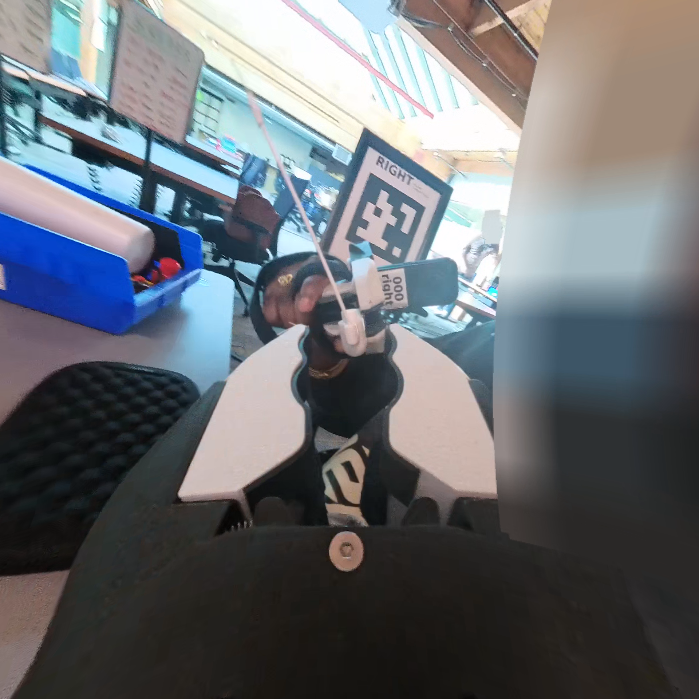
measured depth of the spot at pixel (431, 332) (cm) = 362
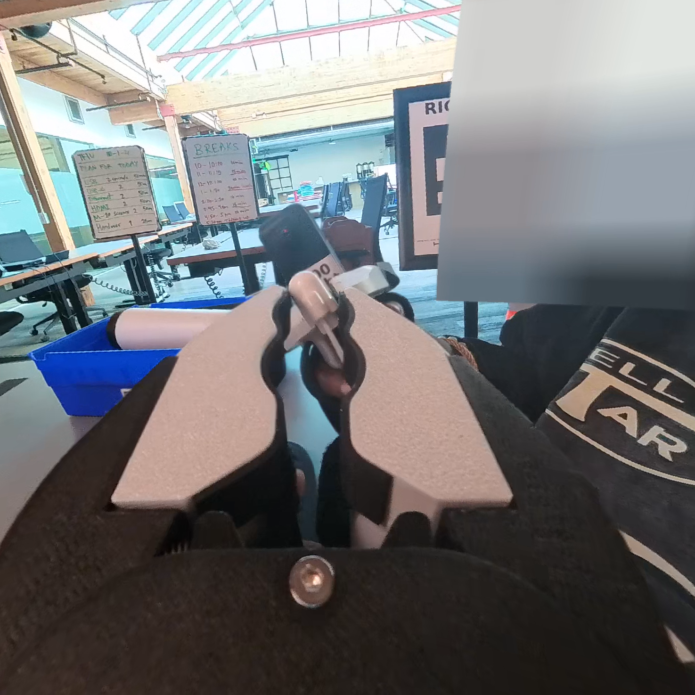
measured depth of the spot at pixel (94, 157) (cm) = 129
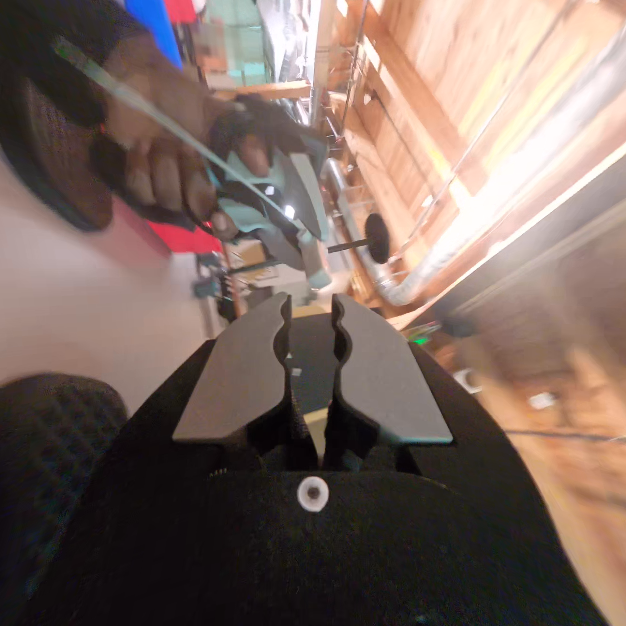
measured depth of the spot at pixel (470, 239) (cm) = 225
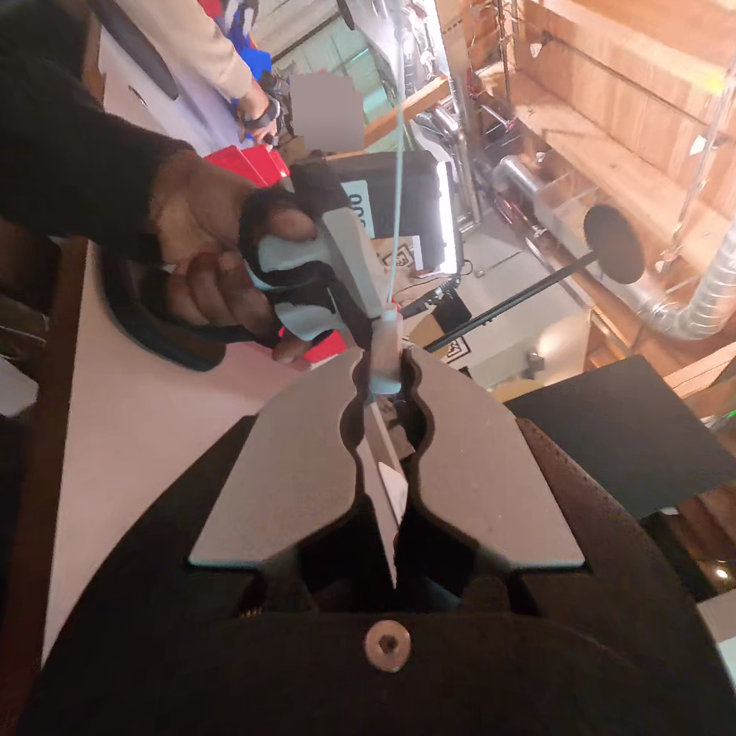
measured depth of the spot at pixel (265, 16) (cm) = 514
